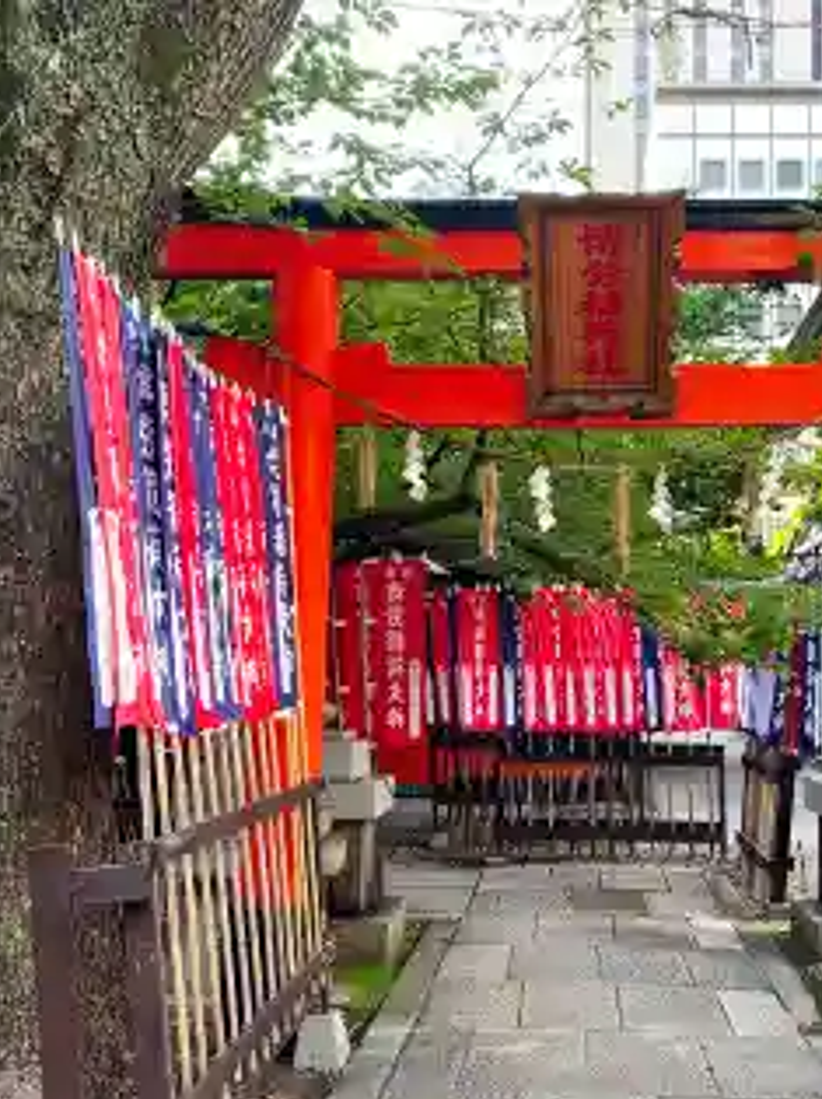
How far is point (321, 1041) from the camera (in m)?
6.154
